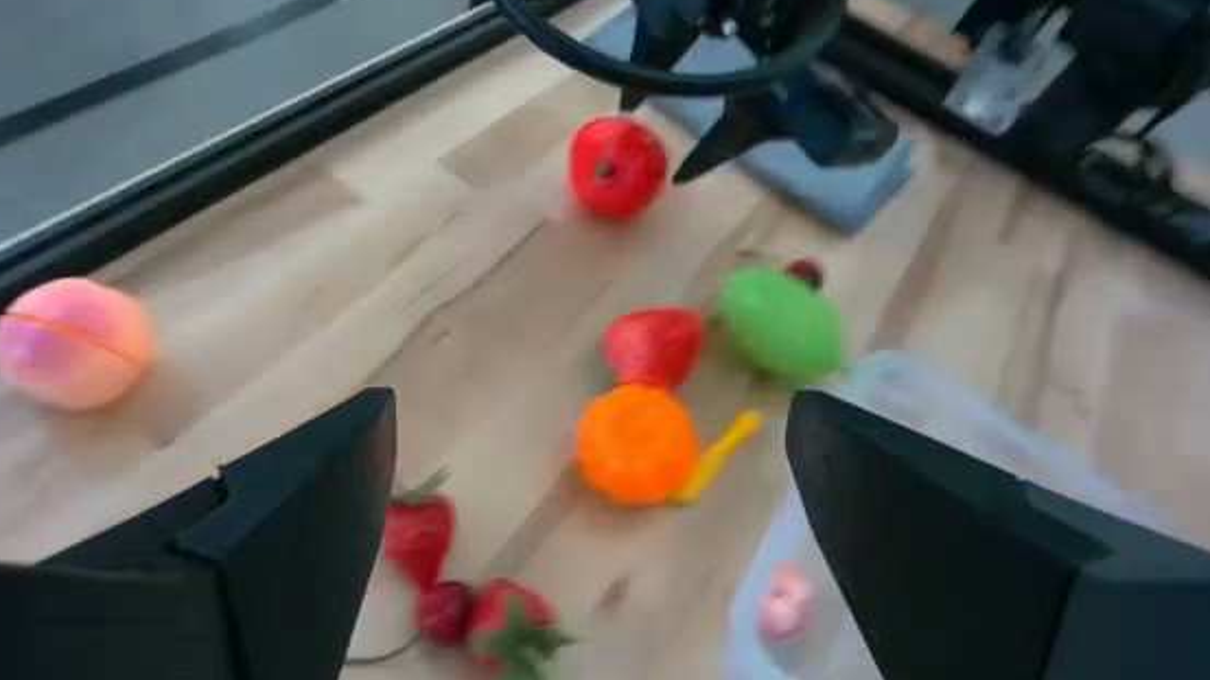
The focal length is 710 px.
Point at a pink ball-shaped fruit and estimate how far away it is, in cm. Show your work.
Location: (71, 335)
Edge pixels: (44, 400), (101, 285)
Size in pixels = sqrt((101 - 44)**2 + (400 - 285)**2) = 128 px
Real size ~ 4.9 cm
Distance from the camera = focal length * real size / size in pixels = 710 * 4.9 / 128 = 27.2 cm
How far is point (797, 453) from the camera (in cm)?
10.3
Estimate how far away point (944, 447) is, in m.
0.083
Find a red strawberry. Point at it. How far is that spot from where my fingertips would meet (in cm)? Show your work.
Where the fingertips would meet: pixel (596, 419), depth ~ 11.0 cm
Red strawberry: pixel (653, 340), depth ~ 32.9 cm
Forward = object depth - fingertip depth = 32.9 - 11.0 = 21.9 cm
Right of the fingertips ~ 4.6 cm
Down from the fingertips ~ 0.1 cm
Total distance = sqrt(forward**2 + right**2 + down**2) = sqrt(21.9**2 + 4.6**2 + 0.1**2) = 22.4 cm
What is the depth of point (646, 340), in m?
0.329
